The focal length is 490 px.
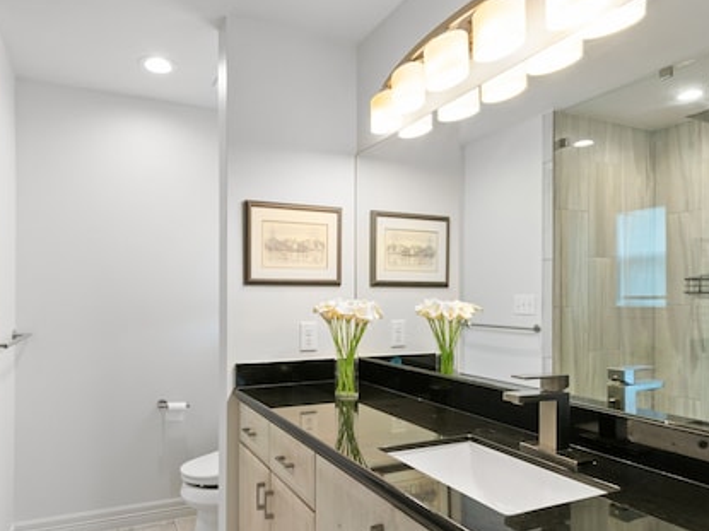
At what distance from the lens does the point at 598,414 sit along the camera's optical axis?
1.23 metres

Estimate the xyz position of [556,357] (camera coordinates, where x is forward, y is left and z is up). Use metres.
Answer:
(1.41, -0.55, -0.26)

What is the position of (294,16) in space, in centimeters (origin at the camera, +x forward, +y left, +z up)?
(208, 26, 101)

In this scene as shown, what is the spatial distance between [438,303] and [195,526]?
5.87 feet

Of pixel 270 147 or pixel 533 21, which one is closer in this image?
pixel 533 21

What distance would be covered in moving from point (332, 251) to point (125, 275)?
1.26m

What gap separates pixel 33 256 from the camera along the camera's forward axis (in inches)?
95.1

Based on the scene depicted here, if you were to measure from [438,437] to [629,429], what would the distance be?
44 cm

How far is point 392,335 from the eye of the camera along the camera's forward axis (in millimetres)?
2117

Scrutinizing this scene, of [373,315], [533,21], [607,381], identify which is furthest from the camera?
[373,315]

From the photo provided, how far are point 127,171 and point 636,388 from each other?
2542 mm

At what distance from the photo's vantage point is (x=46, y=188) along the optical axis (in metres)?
2.47

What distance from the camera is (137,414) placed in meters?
2.61

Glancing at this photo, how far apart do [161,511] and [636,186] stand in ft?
8.93

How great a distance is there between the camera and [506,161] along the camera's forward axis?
1.66 metres

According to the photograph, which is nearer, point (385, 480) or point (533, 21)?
point (385, 480)

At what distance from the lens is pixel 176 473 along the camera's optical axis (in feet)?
8.79

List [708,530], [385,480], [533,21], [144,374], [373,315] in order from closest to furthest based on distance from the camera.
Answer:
[708,530] < [385,480] < [533,21] < [373,315] < [144,374]

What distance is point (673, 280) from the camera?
1140 mm

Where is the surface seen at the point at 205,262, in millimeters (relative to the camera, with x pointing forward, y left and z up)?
(2850, 885, 14)

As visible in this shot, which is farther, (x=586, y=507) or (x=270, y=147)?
(x=270, y=147)

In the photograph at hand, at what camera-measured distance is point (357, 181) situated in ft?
7.37

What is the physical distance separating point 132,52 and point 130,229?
904 millimetres
